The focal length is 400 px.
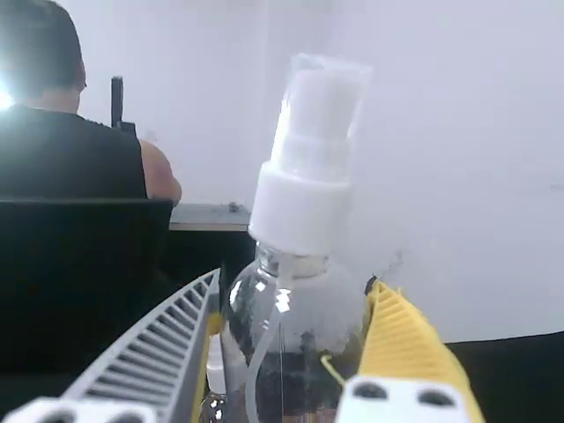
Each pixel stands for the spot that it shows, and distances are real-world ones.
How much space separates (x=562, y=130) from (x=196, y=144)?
1.44 m

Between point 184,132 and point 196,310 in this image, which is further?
point 184,132

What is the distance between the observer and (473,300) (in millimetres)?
1023

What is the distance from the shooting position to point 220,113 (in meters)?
1.91

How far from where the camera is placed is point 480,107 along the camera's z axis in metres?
1.06

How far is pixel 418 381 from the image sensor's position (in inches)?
3.32

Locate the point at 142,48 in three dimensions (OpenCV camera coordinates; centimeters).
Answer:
(-57.7, -70.4, 179.5)

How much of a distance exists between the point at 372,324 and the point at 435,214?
3.714 ft

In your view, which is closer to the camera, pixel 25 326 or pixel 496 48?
pixel 25 326

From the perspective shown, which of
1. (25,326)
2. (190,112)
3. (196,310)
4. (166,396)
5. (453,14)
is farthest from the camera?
(190,112)

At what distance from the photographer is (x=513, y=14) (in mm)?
987

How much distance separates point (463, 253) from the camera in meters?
1.06

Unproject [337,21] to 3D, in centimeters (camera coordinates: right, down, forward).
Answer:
(26.1, -74.2, 161.3)

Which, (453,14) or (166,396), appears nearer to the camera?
(166,396)

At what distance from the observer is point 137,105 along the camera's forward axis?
1.83 meters

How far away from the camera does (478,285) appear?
101.7cm

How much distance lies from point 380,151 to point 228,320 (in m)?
1.32

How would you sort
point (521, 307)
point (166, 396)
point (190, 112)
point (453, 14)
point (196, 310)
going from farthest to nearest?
point (190, 112) > point (453, 14) > point (521, 307) > point (196, 310) > point (166, 396)

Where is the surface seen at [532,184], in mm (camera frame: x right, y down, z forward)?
(606, -52, 935)

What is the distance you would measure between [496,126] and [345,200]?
3.547ft

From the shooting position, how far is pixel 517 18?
3.201ft

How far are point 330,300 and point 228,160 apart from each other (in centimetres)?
187.6
